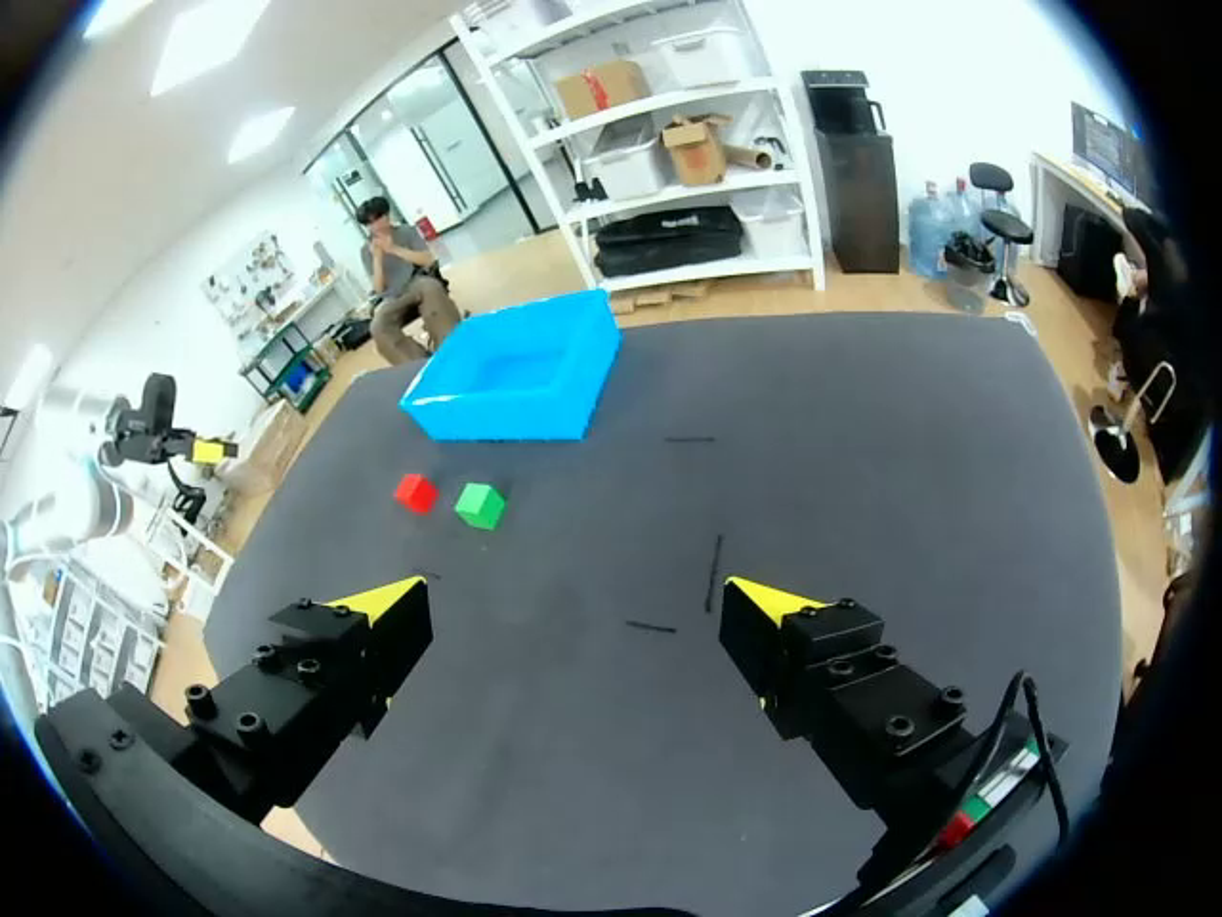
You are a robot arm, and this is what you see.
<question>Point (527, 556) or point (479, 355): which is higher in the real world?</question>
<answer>Point (479, 355)</answer>
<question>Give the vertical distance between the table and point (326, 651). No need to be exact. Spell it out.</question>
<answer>Twenty-two centimetres</answer>
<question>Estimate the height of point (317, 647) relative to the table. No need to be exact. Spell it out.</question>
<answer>Twenty-two centimetres</answer>
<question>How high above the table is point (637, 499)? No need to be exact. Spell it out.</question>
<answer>Zero centimetres</answer>
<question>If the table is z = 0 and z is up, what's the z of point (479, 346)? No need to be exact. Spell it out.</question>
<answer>Three centimetres</answer>
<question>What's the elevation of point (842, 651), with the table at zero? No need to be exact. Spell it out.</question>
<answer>Eighteen centimetres</answer>
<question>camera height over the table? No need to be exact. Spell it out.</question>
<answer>Twenty-six centimetres</answer>
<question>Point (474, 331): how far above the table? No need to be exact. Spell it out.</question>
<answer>Six centimetres</answer>
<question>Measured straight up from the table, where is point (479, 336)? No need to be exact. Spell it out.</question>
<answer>Five centimetres</answer>
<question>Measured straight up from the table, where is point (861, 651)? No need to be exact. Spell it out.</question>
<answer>Seventeen centimetres</answer>
